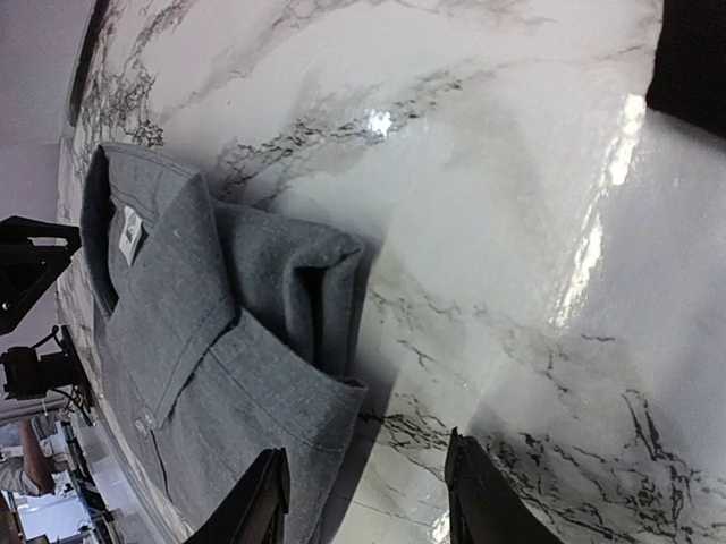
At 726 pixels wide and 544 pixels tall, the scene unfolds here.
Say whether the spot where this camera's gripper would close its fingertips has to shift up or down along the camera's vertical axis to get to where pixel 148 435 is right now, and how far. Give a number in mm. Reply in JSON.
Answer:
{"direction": "down", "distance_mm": 48}

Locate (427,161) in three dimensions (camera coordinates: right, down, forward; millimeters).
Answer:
(20, -30, 103)

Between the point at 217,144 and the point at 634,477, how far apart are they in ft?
0.663

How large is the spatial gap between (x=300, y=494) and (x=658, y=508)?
0.108 meters

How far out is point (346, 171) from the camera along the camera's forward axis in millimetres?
122

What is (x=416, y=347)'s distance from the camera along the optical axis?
0.365 ft

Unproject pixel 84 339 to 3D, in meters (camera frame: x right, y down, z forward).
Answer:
(-0.385, 0.100, 0.462)

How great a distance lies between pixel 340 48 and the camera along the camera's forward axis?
119 mm

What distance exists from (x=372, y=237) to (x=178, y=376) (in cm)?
8.9

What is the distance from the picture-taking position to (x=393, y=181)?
112 mm

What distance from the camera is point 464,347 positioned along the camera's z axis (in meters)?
0.101

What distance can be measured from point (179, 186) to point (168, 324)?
0.050 meters

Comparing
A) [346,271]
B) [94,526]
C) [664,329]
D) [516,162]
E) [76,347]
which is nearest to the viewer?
[664,329]

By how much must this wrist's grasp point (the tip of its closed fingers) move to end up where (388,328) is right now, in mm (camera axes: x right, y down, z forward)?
(9, -34, 23)

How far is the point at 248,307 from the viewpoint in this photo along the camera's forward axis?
122 millimetres

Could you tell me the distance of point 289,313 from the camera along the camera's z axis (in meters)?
0.113

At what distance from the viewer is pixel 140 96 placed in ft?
0.801

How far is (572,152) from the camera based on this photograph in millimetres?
78

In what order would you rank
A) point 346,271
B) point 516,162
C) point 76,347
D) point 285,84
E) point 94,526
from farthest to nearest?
point 94,526 > point 76,347 > point 285,84 > point 346,271 > point 516,162

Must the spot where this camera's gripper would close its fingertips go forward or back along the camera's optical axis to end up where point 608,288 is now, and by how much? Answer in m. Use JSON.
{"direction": "back", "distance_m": 0.018}

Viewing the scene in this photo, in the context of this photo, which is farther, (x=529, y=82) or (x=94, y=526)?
(x=94, y=526)

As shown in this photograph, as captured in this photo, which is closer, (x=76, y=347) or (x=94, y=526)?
(x=76, y=347)

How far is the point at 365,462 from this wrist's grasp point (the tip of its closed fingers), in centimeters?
3.9

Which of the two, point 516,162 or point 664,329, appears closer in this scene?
point 664,329

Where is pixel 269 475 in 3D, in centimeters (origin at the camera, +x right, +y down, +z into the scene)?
(-1.9, 4.7, 7.9)

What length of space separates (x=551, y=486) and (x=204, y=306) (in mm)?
117

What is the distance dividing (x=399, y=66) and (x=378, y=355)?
89 millimetres
